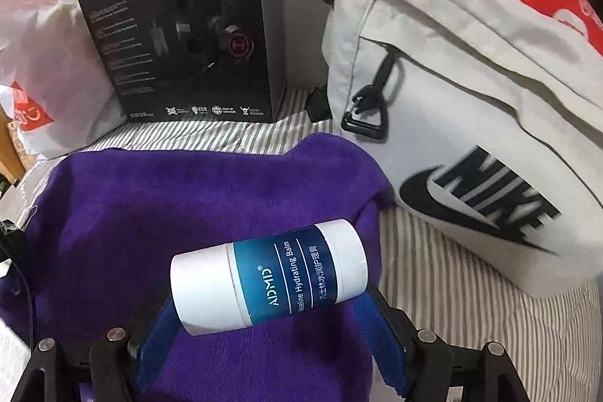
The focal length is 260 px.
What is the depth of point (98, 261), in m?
0.20
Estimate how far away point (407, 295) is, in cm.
17.0
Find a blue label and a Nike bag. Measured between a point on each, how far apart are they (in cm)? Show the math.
Blue label: pixel (269, 278), depth ≈ 9.0 cm
Nike bag: pixel (458, 93), depth ≈ 11.8 cm
Gap in the image plane ≈ 14.9 cm
Depth gap = 11.8 − 9.0 = 2.8 cm
Total distance = √(gap in the image plane² + depth gap²) = √(14.9² + 2.8²) = 15.2 cm
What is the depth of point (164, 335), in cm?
7.8
